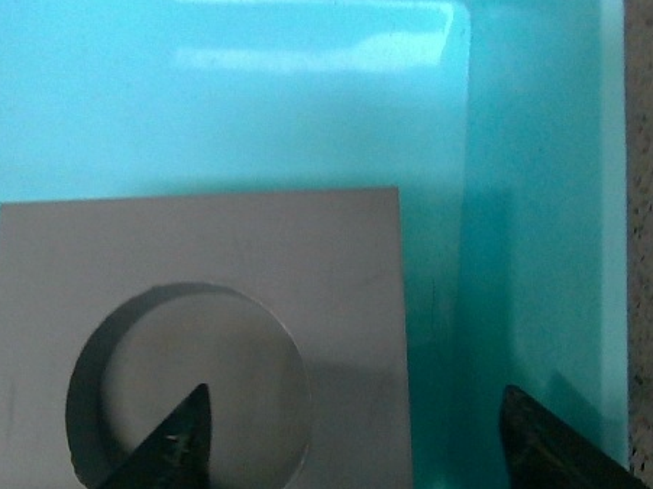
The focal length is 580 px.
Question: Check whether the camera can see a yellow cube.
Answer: Nope

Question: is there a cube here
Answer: Yep

